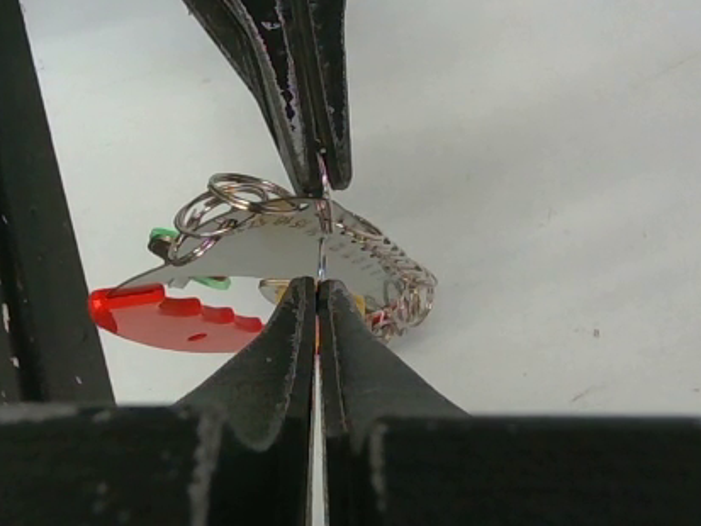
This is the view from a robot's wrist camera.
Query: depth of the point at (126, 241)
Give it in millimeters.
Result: 361 millimeters
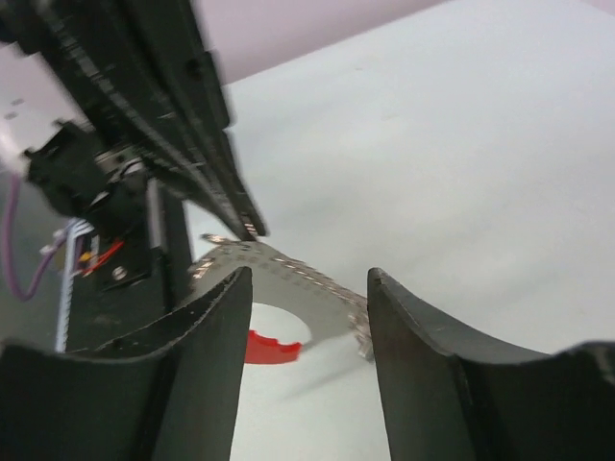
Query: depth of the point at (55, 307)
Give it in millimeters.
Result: 453 millimeters
